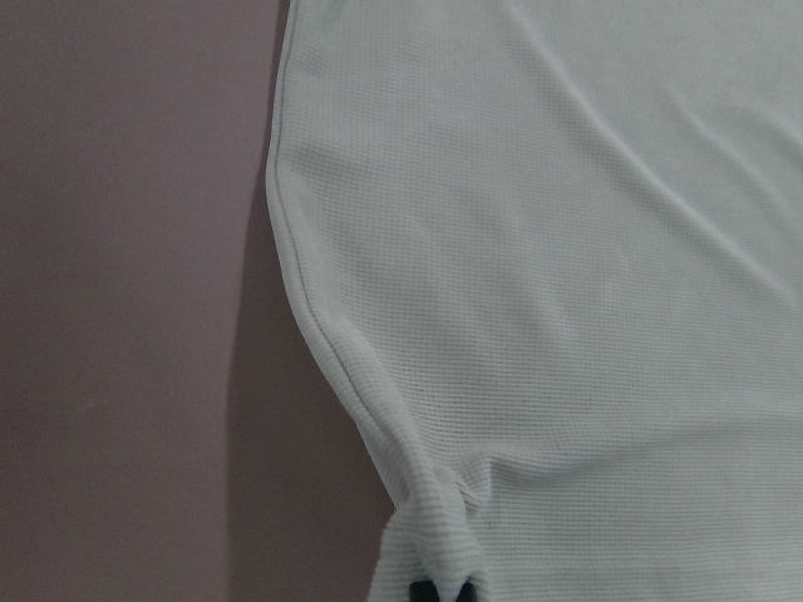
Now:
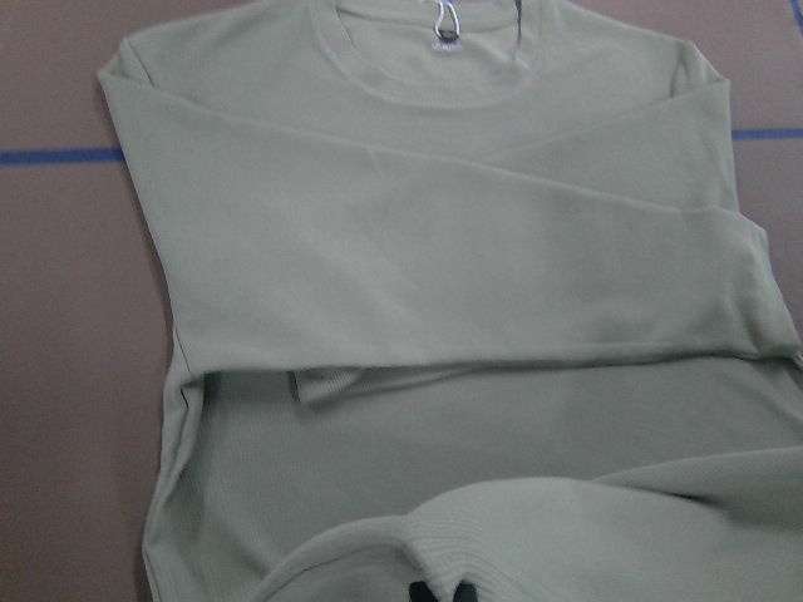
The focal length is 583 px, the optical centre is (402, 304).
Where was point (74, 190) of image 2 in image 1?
out of view
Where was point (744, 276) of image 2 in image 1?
out of view
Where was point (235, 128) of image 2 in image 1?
out of view
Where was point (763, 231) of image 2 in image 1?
out of view
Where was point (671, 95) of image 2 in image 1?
out of view
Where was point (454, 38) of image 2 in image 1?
out of view
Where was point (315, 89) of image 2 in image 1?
out of view
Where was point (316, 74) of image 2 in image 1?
out of view
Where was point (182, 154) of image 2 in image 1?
out of view
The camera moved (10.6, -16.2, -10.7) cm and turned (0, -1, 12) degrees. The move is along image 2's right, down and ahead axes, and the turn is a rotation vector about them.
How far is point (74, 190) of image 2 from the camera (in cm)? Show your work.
In image 1: out of view, so can't triangulate
Depth by eye ≈ 38.0 cm
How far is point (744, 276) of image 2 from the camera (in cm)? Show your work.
In image 1: out of view, so can't triangulate
Depth by eye ≈ 49.9 cm
